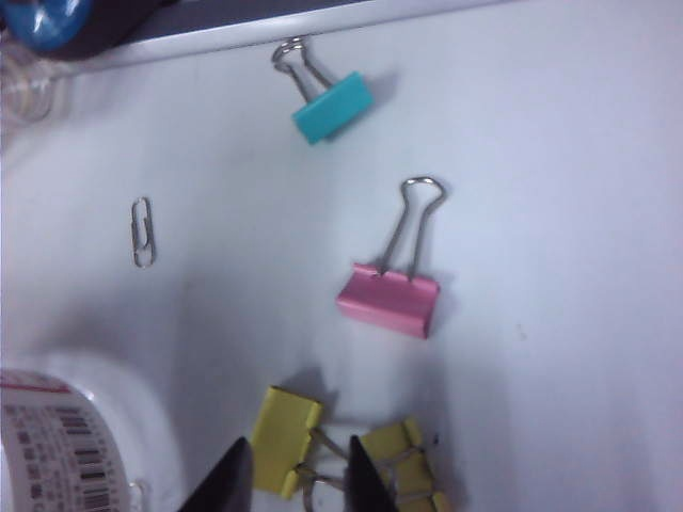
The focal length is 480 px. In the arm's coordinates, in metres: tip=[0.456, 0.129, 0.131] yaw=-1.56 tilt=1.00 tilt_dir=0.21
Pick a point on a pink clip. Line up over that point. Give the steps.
Pink clip: at (390, 302)
Where the gripper would land: (359, 451)
Gap right in the image ~ 0.011 m
Gap up in the image ~ 0.038 m
Image right, in the arm's axes = (cos(yaw), sin(yaw)) = (cos(-1.56), sin(-1.56)) = (0.011, -1.000)
Image up, in the arm's axes = (-sin(yaw), cos(yaw)) = (1.000, 0.011)
Move = gap right * image right + gap up * image up = 0.011 * (0.011, -1.000) + 0.038 * (1.000, 0.011) = (0.038, -0.011) m
Goal = tip + move = (0.456, 0.129) + (0.038, -0.011) = (0.494, 0.118) m
Distance to move = sqrt(0.038**2 + (-0.011)**2) = 0.040 m
Lined up before moving (within 0.02 m)? 0.040 >= 0.02, so no
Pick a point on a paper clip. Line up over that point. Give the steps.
Paper clip: at (142, 229)
Where the gripper would land: (359, 451)
Gap right in the image ~ -0.081 m
Gap up in the image ~ 0.074 m
Image right, in the arm's axes = (cos(yaw), sin(yaw)) = (cos(-1.56), sin(-1.56)) = (0.011, -1.000)
Image up, in the arm's axes = (-sin(yaw), cos(yaw)) = (1.000, 0.011)
Move = gap right * image right + gap up * image up = -0.081 * (0.011, -1.000) + 0.074 * (1.000, 0.011) = (0.073, 0.082) m
Goal = tip + move = (0.456, 0.129) + (0.073, 0.082) = (0.529, 0.211) m
Distance to move = sqrt(0.073**2 + 0.082**2) = 0.110 m
Lined up before moving (within 0.02 m)? 0.110 >= 0.02, so no
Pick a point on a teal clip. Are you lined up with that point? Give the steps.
Teal clip: at (333, 107)
Where the gripper would land: (359, 451)
Gap right in the image ~ -0.005 m
Gap up in the image ~ 0.103 m
Image right, in the arm's axes = (cos(yaw), sin(yaw)) = (cos(-1.56), sin(-1.56)) = (0.011, -1.000)
Image up, in the arm's axes = (-sin(yaw), cos(yaw)) = (1.000, 0.011)
Move = gap right * image right + gap up * image up = -0.005 * (0.011, -1.000) + 0.103 * (1.000, 0.011) = (0.103, 0.006) m
Goal = tip + move = (0.456, 0.129) + (0.103, 0.006) = (0.559, 0.135) m
Distance to move = sqrt(0.103**2 + 0.006**2) = 0.103 m
Lined up (within 0.02 m)? 0.103 >= 0.02, so no
